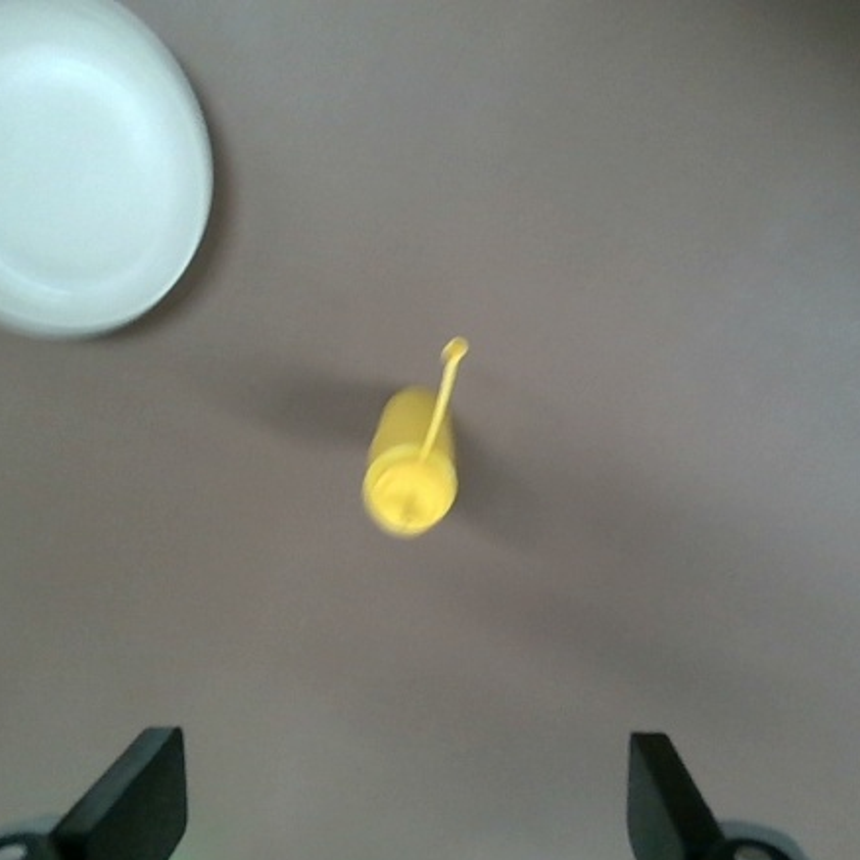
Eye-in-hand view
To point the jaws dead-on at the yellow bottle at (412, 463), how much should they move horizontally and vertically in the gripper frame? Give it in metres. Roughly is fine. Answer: 0.01 m left / 0.04 m up.
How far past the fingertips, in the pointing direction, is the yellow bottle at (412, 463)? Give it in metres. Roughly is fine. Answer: 0.23 m.
